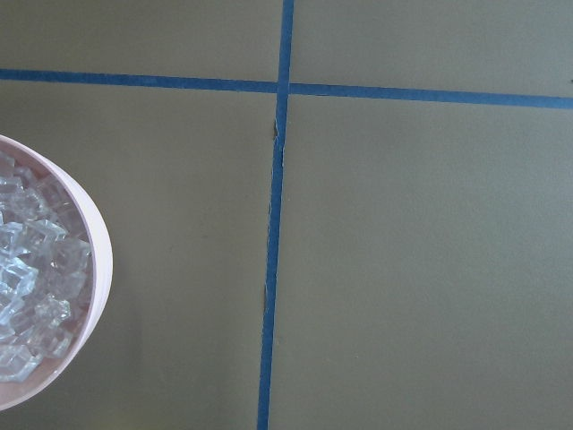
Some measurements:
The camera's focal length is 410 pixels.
The point at [323, 375]: more than 80 cm from the lens or not? -> Nope
Distance, the point at [325, 58] to the point at [323, 375]? Report lengths in centimeters. Just the number. -> 29.1
Is the point at [380, 141] less than 18 cm from the camera? -> Nope
How far is the point at [552, 138] to the point at [299, 289]? Report lengths in centimeters. Just the number. -> 26.9
Depth reading at the point at [343, 226]? Report lengths in centimeters. Just the number. -> 38.0
Length of the straight line joining the point at [380, 141] and the point at [36, 335]? Report lengths in centimeters. Just the number. -> 33.2
please estimate depth for the point at [299, 289]
Report lengths in centimeters. Just the number. -> 38.1
Compute the depth of the point at [552, 138] in camera coordinates. Report lengths in centimeters. Just the number. -> 37.6
